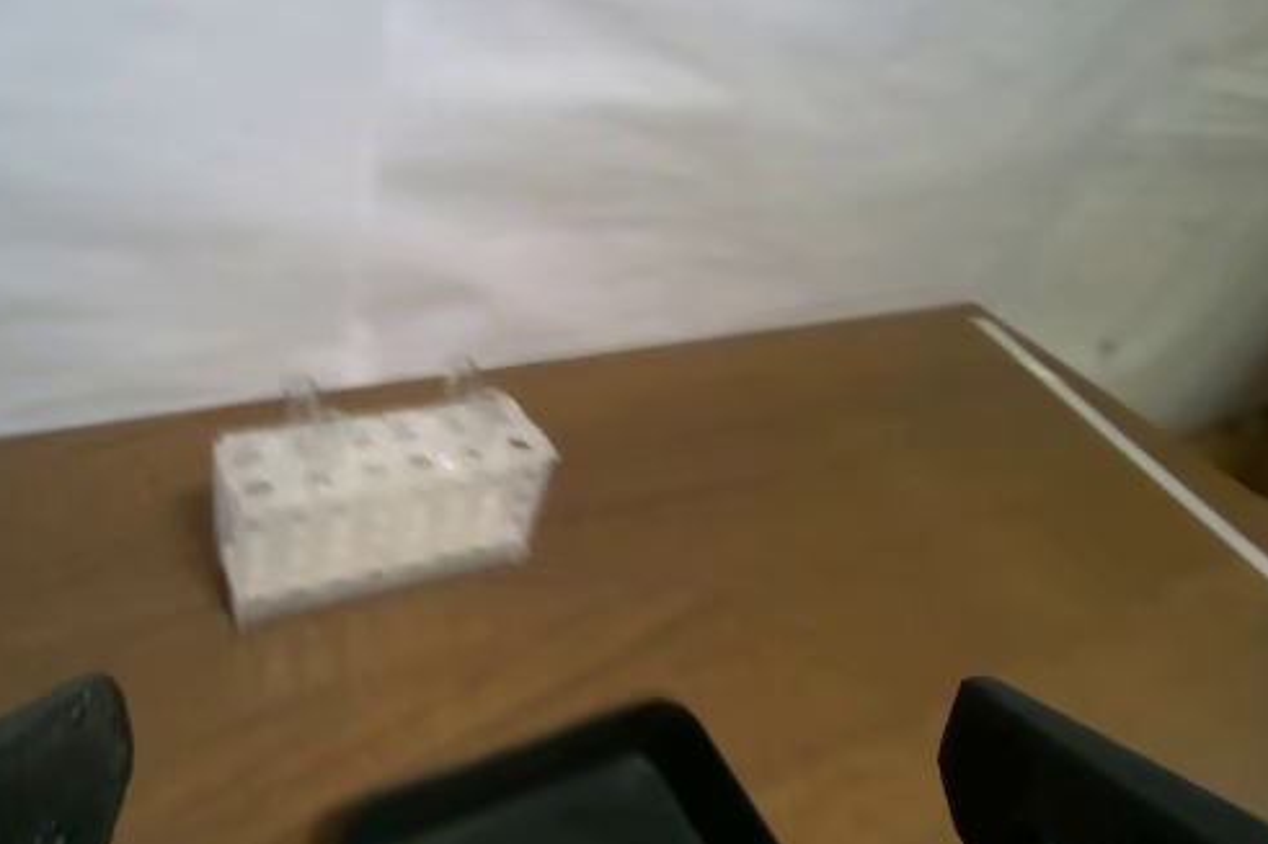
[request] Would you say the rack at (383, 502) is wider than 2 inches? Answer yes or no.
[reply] yes
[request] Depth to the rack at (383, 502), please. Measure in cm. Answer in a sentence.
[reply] The rack at (383, 502) is at a depth of 45.3 centimeters.
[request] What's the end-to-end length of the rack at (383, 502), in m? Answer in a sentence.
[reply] The longest visible dimension of the rack at (383, 502) is 0.190 meters.
